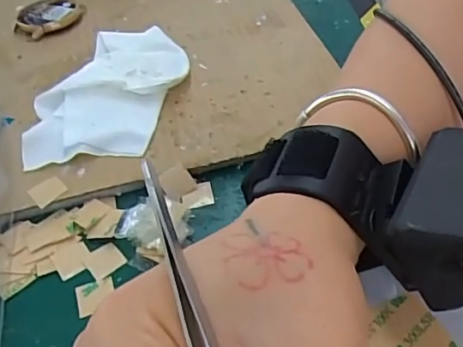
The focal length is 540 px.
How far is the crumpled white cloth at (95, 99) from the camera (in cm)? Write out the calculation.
Edge pixels: (24, 170), (185, 52)
True size: about 11.8 cm
Size in the image = sqrt((185 - 24)^2 + (170 - 52)^2) = 200 px
Depth = focal length * true size / size in the image = 540 * 11.8 / 200 = 31.9 cm
